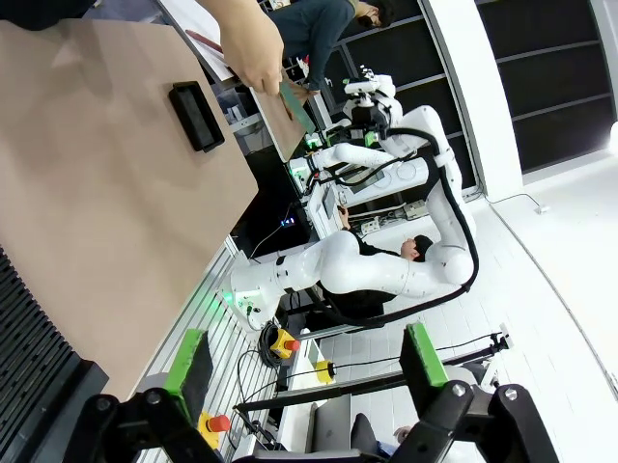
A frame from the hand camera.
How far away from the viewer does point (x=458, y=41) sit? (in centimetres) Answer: 364 centimeters
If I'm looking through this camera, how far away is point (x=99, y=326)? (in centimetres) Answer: 41 centimeters
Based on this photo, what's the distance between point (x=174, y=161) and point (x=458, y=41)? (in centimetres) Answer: 430 centimeters
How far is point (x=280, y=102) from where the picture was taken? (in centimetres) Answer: 229 centimeters
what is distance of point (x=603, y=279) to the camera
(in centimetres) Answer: 247 centimeters
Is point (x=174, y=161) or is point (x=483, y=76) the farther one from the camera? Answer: Point (x=483, y=76)
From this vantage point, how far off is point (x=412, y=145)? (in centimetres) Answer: 90 centimeters
